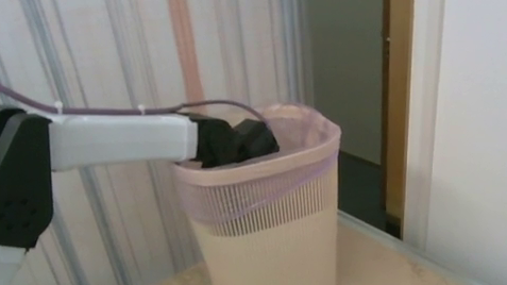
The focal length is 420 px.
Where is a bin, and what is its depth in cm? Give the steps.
Position in the image: (271, 255)
Endpoints: (198, 244), (337, 193)
Apparent span = sqrt((337 - 198)^2 + (244 - 193)^2) = 148 px
Physical span ≈ 21.3 cm
Depth = focal length * physical span / apparent span = 420 * 21.3 / 148 = 60.4 cm
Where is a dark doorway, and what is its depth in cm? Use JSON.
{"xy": [351, 64], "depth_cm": 293.4}
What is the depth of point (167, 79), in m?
0.771
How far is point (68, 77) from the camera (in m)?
0.669
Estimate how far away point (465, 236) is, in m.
0.841
